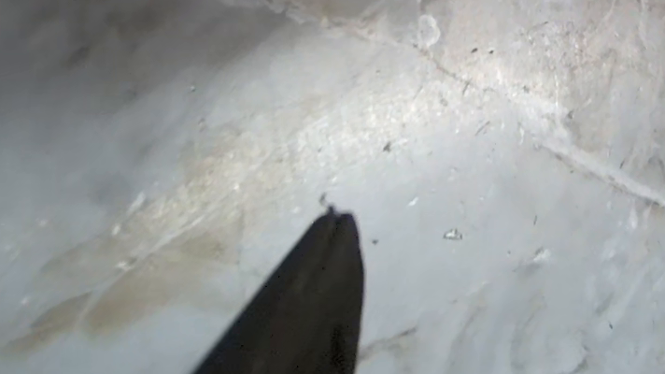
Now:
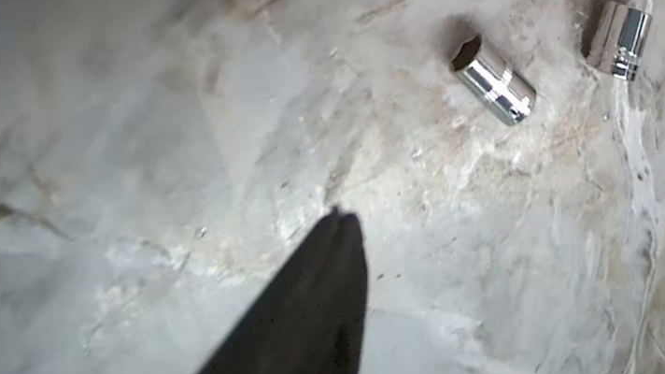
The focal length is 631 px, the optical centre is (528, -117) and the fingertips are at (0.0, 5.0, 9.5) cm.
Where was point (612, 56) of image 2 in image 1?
out of view
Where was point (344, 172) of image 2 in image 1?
out of view
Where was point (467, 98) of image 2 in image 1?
out of view
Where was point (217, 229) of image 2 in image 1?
out of view
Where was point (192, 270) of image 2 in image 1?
[293, 17]
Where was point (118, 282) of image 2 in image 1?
[221, 20]
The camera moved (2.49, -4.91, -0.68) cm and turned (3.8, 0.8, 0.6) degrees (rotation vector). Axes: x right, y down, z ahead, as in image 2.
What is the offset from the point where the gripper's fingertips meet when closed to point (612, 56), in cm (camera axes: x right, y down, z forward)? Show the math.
In image 1: out of view, so can't triangulate
Depth ≈ 19.6 cm
Right of the camera ≈ 2.6 cm
Down from the camera ≈ 5.0 cm
Offset = (right, down, depth) - fingertips = (2.6, 5.0, 19.6) - (0.0, 5.0, 9.5) = (2.6, 0.0, 10.1) cm
Is that point where the fingertips would close? no
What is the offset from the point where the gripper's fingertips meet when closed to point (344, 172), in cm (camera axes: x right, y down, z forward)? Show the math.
In image 1: out of view, so can't triangulate
Depth ≈ 17.4 cm
Right of the camera ≈ -5.1 cm
Down from the camera ≈ 7.4 cm
Offset = (right, down, depth) - fingertips = (-5.1, 7.4, 17.4) - (0.0, 5.0, 9.5) = (-5.1, 2.4, 7.9) cm
Is that point where the fingertips would close? no
